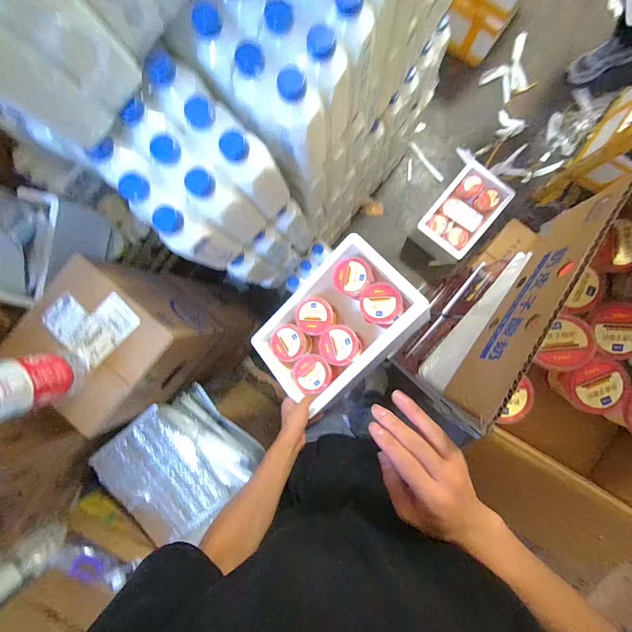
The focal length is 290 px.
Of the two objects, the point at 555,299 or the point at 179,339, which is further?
the point at 179,339

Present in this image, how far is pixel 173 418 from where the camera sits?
28.49 inches

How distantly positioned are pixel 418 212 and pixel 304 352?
0.97 m

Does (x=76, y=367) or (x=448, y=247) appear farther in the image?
(x=448, y=247)

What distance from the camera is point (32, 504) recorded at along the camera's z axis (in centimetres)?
64.5

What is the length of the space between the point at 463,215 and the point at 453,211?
4.7cm

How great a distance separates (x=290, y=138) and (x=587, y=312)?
0.53 m

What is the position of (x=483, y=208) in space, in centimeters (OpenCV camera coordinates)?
(68.9, -44.4, 117.7)

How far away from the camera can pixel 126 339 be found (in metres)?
0.56

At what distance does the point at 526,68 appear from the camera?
50.71 inches

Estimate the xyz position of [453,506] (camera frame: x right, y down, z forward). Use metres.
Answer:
(0.130, 0.180, 0.270)

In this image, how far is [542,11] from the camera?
46.89 inches

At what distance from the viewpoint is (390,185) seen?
1.35 m

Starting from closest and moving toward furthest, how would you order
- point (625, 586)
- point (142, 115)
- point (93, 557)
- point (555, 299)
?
point (555, 299), point (142, 115), point (625, 586), point (93, 557)

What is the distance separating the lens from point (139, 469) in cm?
72.7

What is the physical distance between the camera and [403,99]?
31.66 inches

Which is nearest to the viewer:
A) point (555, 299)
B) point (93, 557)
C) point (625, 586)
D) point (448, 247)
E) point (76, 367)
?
point (555, 299)

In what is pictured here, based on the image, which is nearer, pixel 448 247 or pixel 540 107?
pixel 448 247

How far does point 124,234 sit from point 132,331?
41.3 cm

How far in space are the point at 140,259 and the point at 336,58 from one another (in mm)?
773

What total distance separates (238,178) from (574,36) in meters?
1.71

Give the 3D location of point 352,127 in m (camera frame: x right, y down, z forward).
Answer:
(0.076, -0.397, 0.602)

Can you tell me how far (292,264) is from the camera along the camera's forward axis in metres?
0.92
